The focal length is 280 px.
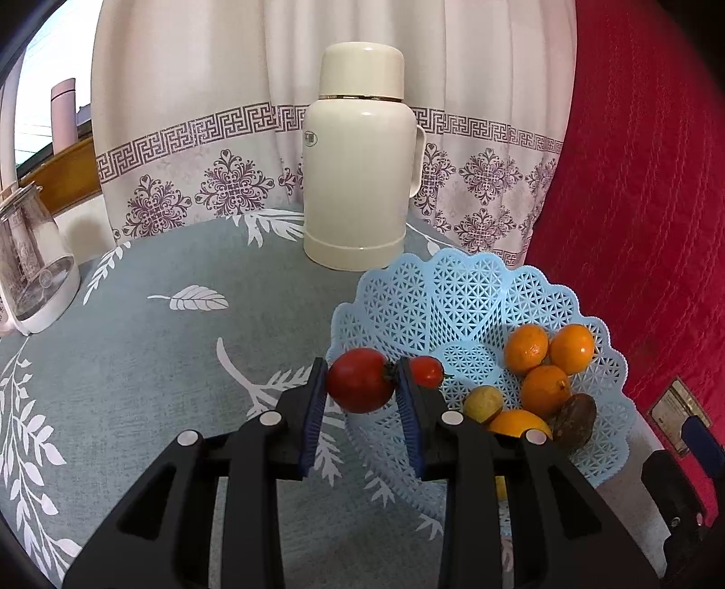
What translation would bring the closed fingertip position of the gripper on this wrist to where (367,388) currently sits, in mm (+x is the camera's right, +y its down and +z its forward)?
(3, 2, -22)

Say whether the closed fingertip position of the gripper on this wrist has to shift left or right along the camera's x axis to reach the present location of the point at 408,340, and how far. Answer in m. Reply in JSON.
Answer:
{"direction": "right", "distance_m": 0.037}

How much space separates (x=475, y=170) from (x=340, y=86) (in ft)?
1.654

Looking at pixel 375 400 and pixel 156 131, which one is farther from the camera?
pixel 156 131

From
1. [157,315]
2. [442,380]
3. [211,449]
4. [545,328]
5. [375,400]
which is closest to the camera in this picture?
[211,449]

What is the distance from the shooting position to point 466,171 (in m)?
0.605

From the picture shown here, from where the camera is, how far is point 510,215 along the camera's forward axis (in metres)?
0.742

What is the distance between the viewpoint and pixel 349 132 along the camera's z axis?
224mm

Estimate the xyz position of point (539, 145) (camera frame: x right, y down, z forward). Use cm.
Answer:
(53.4, -45.2, 60.9)

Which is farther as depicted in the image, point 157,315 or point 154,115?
point 154,115

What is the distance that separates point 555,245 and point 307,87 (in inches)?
36.08

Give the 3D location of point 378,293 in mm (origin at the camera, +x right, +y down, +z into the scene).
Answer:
(13, -3, 198)

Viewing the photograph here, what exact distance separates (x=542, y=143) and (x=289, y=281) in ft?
2.716

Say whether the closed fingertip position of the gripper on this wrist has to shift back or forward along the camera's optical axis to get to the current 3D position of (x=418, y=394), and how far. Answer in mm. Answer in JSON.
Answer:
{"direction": "back", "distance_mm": 39}

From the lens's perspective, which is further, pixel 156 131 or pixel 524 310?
pixel 156 131

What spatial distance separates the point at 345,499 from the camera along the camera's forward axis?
12.4 cm

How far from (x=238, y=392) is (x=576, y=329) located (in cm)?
24.5

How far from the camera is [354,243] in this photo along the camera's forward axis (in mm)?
288

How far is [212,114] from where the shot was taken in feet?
1.100

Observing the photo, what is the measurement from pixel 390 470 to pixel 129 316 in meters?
0.286

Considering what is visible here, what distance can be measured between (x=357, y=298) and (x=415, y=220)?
0.281m

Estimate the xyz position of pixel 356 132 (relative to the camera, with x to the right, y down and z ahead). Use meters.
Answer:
(-0.003, -0.150, 0.223)

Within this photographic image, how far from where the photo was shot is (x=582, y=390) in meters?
0.153

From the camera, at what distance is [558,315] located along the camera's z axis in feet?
0.641

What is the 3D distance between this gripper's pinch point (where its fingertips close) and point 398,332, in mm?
81

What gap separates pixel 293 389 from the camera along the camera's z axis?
96 millimetres

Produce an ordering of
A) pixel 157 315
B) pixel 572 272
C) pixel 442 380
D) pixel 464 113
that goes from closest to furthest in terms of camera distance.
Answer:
pixel 442 380
pixel 157 315
pixel 464 113
pixel 572 272
